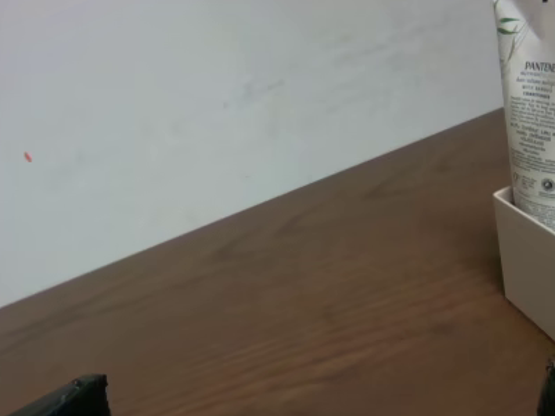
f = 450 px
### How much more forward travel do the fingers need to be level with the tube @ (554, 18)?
168 millimetres

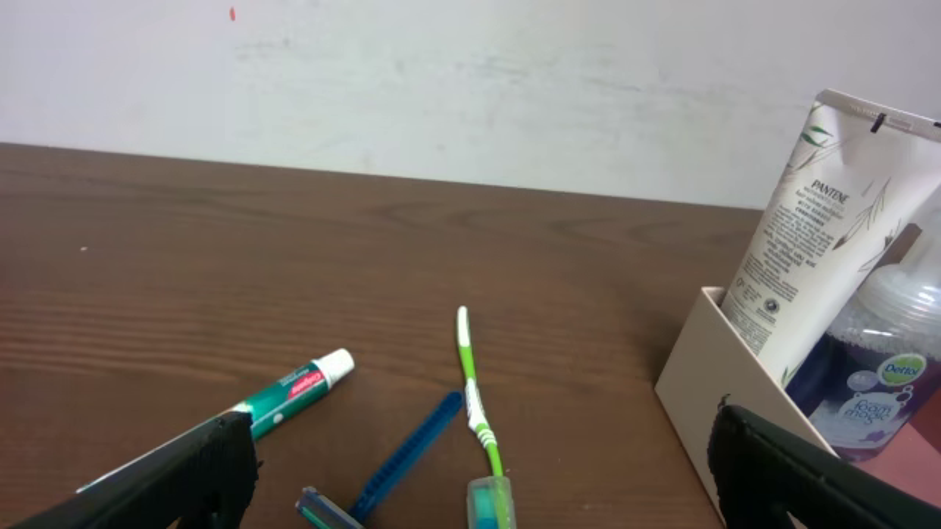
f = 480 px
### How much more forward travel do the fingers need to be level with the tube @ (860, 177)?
141 millimetres

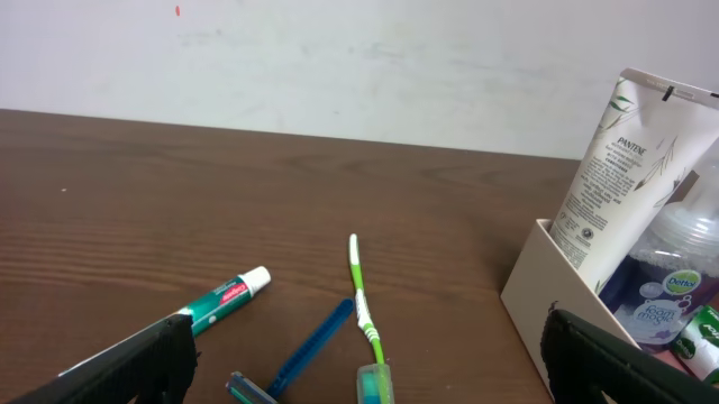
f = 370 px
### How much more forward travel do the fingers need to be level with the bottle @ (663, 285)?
142 millimetres

